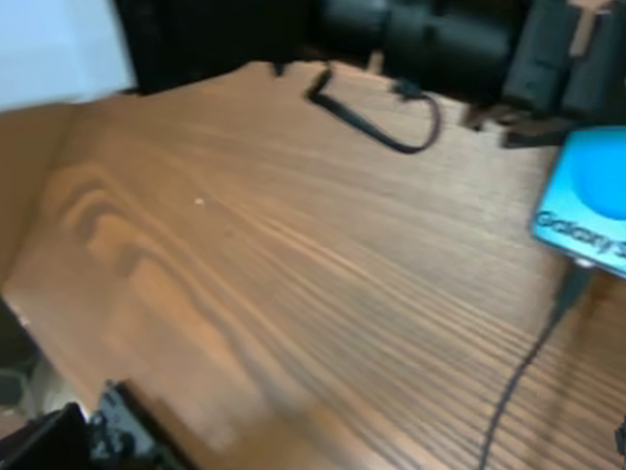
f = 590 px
Q: Give me the depth of the spot at (464, 241). (in cm) Reply in plain English.
A: Relative to the camera, the spot at (464, 241) sits at a depth of 38.3 centimeters.
Q: Does the spot at (535, 461) or the spot at (266, 463) sit farther from the camera? Reply in plain English.
A: As for the spot at (535, 461) and the spot at (266, 463), the farther away is the spot at (266, 463).
Q: How far back from the lens is the spot at (239, 414) (cm)? Reply in plain English.
A: The distance from the camera to the spot at (239, 414) is 49.2 centimeters.
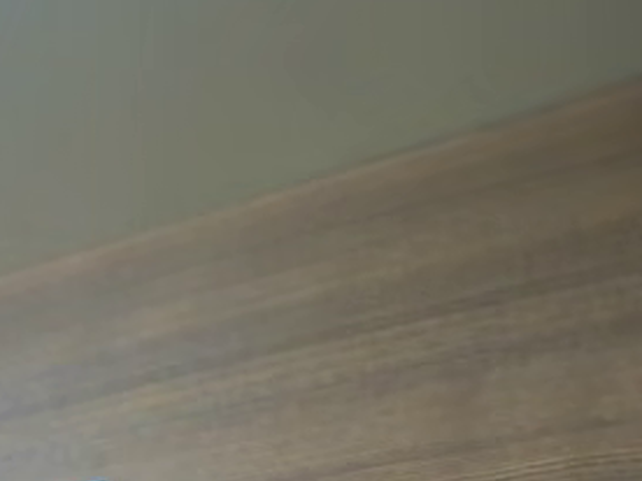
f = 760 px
Q: Give me the depth of the spot at (531, 196). (in cm) Reply in plain English.
A: Relative to the camera, the spot at (531, 196) sits at a depth of 49.5 centimeters.
Q: Does the spot at (405, 198) or the spot at (5, 124) sit farther from the camera? Reply in plain English.
A: As for the spot at (405, 198) and the spot at (5, 124), the farther away is the spot at (5, 124).
Q: How far back from the lens is the spot at (559, 66) (cm)? Reply in plain English.
A: The distance from the camera to the spot at (559, 66) is 58.0 centimeters.
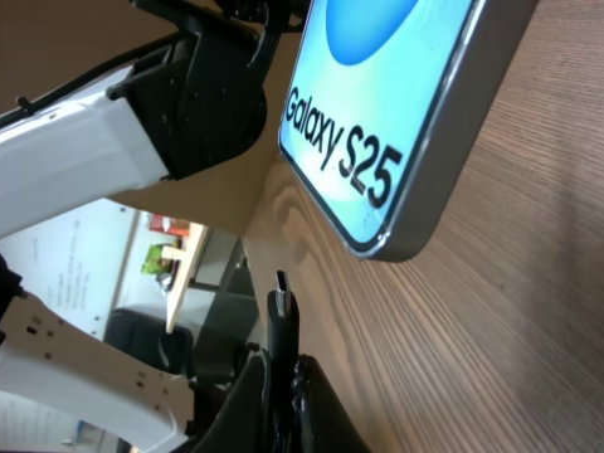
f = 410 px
Q: Give me the depth of the spot at (91, 179). (in cm) Reply in plain English.
A: Relative to the camera, the spot at (91, 179) sits at a depth of 22.0 centimeters.
Q: Does the spot at (524, 61) or the spot at (578, 433) sit farther from the camera? Reply in plain English.
A: As for the spot at (524, 61) and the spot at (578, 433), the farther away is the spot at (524, 61).
Q: How far back from the lens is the spot at (463, 393) (cm)? Reply in plain English.
A: The distance from the camera to the spot at (463, 393) is 29.9 centimeters.
